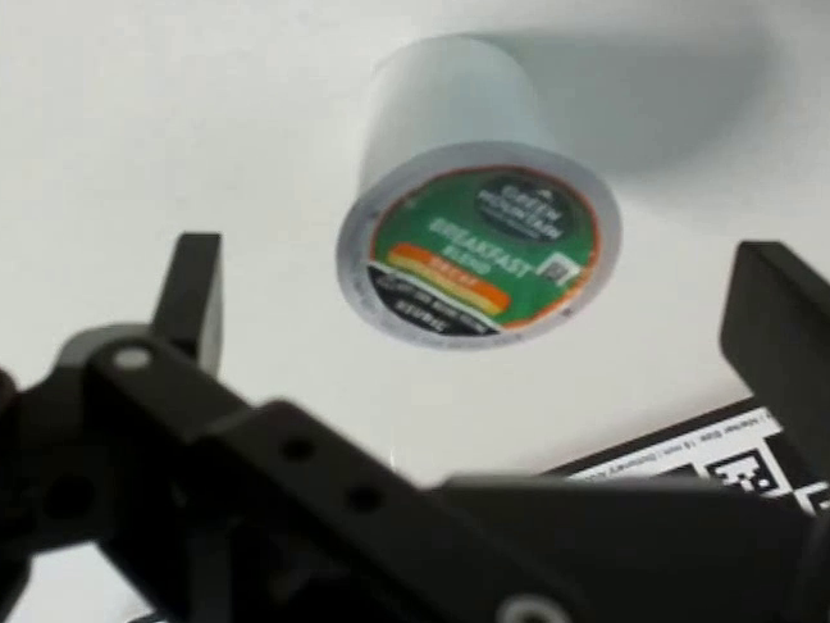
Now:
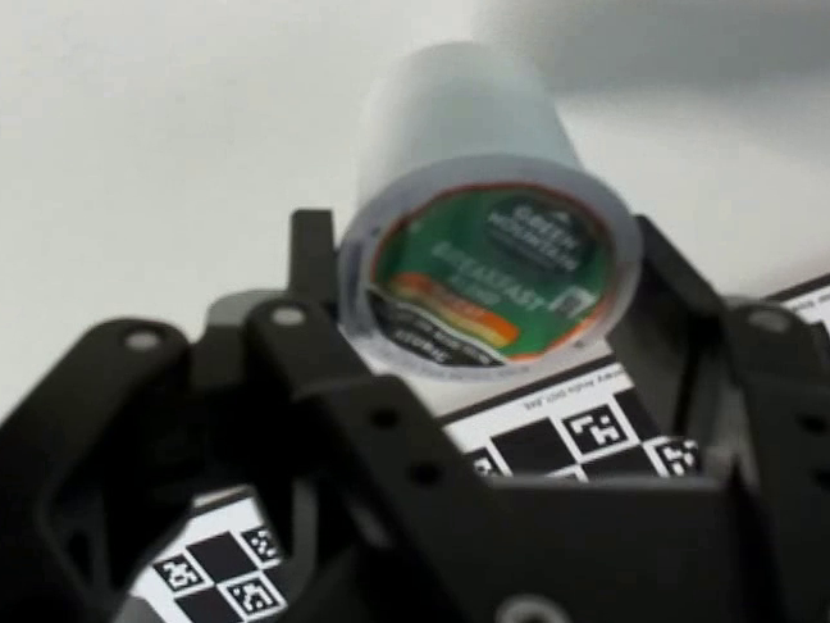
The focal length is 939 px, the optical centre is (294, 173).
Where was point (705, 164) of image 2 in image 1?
[710, 261]
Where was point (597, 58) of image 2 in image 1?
[597, 160]
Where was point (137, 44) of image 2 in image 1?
[132, 151]
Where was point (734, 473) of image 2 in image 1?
on the gripper
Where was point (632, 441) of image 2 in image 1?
hidden
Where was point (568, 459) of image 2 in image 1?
hidden
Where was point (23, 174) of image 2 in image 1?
[19, 276]
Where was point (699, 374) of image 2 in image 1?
on the gripper
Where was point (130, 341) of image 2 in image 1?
on the gripper
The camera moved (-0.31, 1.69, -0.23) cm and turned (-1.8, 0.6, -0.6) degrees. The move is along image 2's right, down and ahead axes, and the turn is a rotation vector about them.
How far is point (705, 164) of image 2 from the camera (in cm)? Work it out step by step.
In image 1: (710, 261)
Lens distortion: small
Corrected for the turn = (710, 261) rotated by (1.8, -0.6, 0.6) degrees = (696, 235)
Shift in y = 235 - 164 = 71 px
Pixels from centre = 235 - 173 = 62 px
Depth = (focal length × move down - pixels from centre × move ahead) / shift = (939 × 1.69 - 62 × (-0.23)) / 71 = (1586.91 - (-14.26)) / 71 = 1601.17 / 71 = 22.6 cm
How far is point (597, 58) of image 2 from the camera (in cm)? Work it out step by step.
In image 1: (597, 160)
Lens distortion: small
Corrected for the turn = (597, 160) rotated by (1.8, -0.6, 0.6) degrees = (587, 134)
Shift in y = 134 - 58 = 76 px
Pixels from centre = 134 - 173 = -39 px
Depth = (focal length × move down - pixels from centre × move ahead) / shift = (939 × 1.69 - (-39) × (-0.23)) / 76 = (1586.91 - 8.97) / 76 = 1577.94 / 76 = 20.8 cm
